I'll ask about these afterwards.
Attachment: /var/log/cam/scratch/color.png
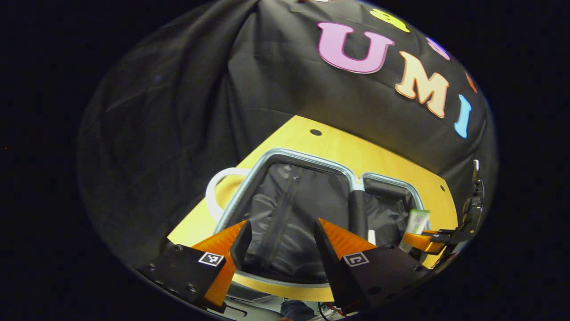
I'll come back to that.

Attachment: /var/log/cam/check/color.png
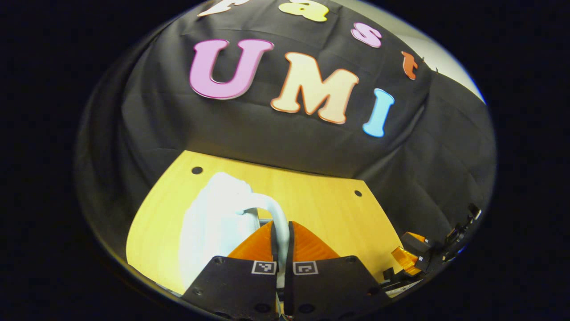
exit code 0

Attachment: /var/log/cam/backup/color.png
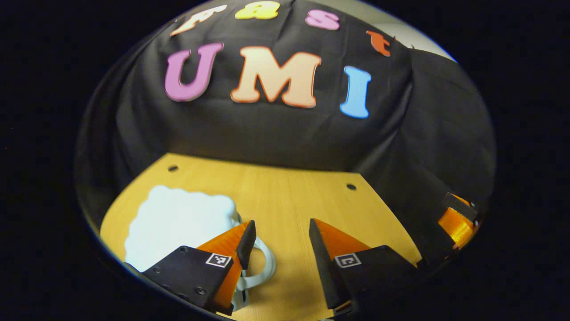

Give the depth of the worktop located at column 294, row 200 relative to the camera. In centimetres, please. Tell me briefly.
I'd estimate 50.7 cm.
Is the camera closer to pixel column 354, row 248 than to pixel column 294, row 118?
yes
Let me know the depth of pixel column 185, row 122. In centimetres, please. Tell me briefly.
50.8 cm from the camera.
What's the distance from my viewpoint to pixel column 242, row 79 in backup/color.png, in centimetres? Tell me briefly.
Estimated at 43.7 cm.
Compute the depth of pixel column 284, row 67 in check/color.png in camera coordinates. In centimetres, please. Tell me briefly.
40.7 cm.
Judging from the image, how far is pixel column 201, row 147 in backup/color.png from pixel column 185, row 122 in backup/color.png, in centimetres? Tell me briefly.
That's roughly 15.9 cm.
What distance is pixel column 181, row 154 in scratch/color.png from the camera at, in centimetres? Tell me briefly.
Depth: 52.2 cm.
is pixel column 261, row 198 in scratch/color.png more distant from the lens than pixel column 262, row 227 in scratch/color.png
yes
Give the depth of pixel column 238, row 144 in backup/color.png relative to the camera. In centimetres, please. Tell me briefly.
Pixel column 238, row 144 in backup/color.png sits about 59.2 cm away.
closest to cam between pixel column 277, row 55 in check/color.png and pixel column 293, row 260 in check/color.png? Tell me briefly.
Pixel column 293, row 260 in check/color.png is closest.
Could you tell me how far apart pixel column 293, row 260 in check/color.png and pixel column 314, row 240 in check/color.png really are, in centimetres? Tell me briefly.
approx 3.3 cm
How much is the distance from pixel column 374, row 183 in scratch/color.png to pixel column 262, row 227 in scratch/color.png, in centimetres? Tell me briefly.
approx 27.9 cm
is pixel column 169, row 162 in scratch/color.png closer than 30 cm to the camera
no
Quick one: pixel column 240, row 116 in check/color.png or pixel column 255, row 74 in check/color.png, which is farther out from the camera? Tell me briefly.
Pixel column 240, row 116 in check/color.png is more distant.
